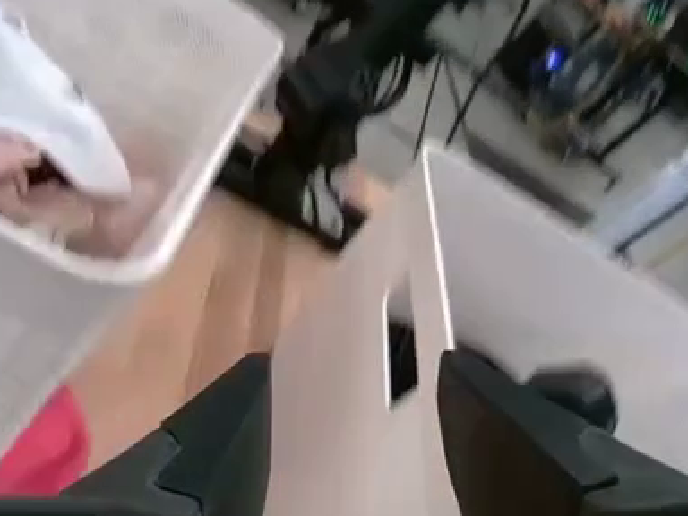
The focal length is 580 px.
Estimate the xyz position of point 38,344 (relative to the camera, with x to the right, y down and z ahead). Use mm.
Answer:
(-78, 22, 140)

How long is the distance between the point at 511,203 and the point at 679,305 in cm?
19.3

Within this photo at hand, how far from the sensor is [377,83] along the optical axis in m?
0.532

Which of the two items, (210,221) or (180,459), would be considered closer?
(180,459)

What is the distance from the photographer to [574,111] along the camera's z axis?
15.438 ft

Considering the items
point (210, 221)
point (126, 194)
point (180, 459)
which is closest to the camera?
point (180, 459)

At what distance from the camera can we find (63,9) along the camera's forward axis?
366mm

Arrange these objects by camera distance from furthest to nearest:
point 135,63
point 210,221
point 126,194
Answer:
point 210,221 > point 135,63 > point 126,194

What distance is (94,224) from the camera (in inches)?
12.62

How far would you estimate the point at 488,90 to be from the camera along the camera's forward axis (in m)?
4.654

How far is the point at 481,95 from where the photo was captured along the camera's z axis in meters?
4.484

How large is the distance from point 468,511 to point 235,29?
34.3 cm

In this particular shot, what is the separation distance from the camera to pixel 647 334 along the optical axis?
521mm

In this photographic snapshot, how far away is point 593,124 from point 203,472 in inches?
207.02

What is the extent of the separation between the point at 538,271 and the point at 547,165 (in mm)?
4149

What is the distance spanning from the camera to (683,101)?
4636mm

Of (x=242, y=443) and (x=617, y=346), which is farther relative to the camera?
(x=617, y=346)

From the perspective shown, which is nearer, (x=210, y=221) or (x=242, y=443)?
(x=242, y=443)

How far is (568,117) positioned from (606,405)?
479.8cm

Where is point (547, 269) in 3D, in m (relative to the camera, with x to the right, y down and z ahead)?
(0.161, 0.010, 0.479)

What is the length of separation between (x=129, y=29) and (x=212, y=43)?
0.055 metres

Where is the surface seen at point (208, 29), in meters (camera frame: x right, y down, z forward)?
(-0.087, -0.145, 0.368)

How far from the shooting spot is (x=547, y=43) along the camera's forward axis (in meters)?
4.659
